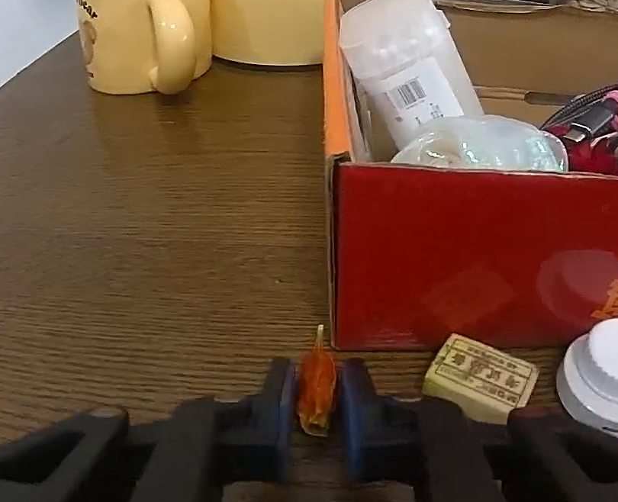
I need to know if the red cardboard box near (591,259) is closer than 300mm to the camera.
yes
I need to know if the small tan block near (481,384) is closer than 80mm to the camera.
no
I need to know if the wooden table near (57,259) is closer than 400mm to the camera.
yes
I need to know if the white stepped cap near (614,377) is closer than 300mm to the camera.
yes
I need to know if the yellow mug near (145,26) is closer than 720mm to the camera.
yes
